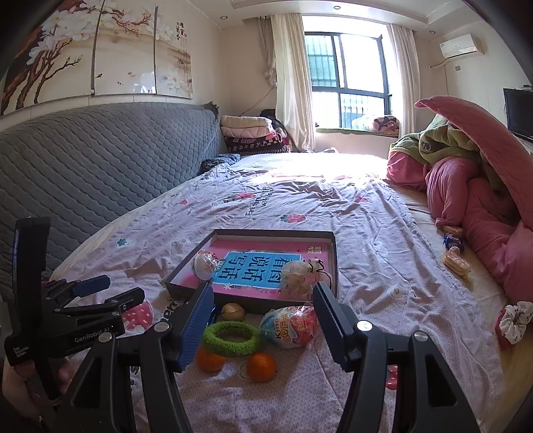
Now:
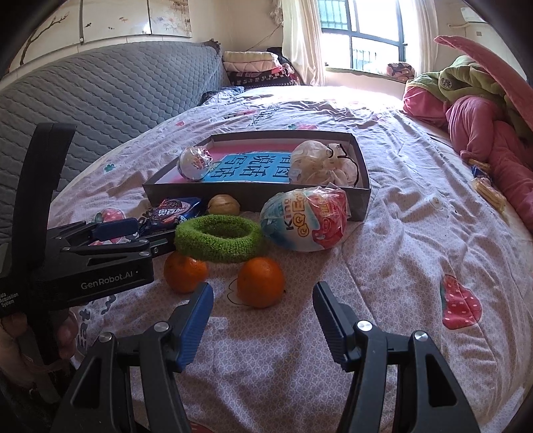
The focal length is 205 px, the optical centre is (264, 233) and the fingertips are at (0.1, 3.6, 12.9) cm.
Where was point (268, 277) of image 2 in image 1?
[266, 366]
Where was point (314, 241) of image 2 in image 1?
[294, 343]
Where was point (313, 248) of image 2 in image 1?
[294, 346]
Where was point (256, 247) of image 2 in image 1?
[257, 347]
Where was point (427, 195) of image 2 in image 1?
[390, 286]
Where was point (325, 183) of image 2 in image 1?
[306, 297]
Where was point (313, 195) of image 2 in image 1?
[294, 317]
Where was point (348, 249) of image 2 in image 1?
[318, 344]
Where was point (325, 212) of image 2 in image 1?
[300, 327]
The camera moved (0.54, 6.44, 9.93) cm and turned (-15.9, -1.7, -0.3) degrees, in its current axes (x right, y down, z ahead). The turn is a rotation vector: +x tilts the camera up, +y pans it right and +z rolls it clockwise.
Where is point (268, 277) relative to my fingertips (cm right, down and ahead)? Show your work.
Same point in image 1: (266, 366)
Lens distortion: too large to triangulate
Depth by eye ~ 14.2 cm
Right of the camera = (x - centre x) * depth / focal length = (268 - 264) * 14.2 / 205 = 0.3 cm
Down from the camera = (y - centre y) * depth / focal length = (277 - 233) * 14.2 / 205 = 3.0 cm
From the fingertips = (right, down, depth) - fingertips = (0.3, 3.0, 14.2) - (0.1, 3.6, 12.9) = (0.2, -0.6, 1.3) cm
If I closed now, would that point be between the fingertips? maybe
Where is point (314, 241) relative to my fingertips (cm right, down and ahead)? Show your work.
Same point in image 1: (294, 343)
Lens distortion: too large to triangulate
Depth by eye ~ 15.6 cm
Right of the camera = (x - centre x) * depth / focal length = (314 - 264) * 15.6 / 205 = 3.8 cm
Down from the camera = (y - centre y) * depth / focal length = (241 - 233) * 15.6 / 205 = 0.6 cm
From the fingertips = (right, down, depth) - fingertips = (3.8, 0.6, 15.6) - (0.1, 3.6, 12.9) = (3.7, -3.0, 2.7) cm
If I closed now, would that point be between the fingertips? no
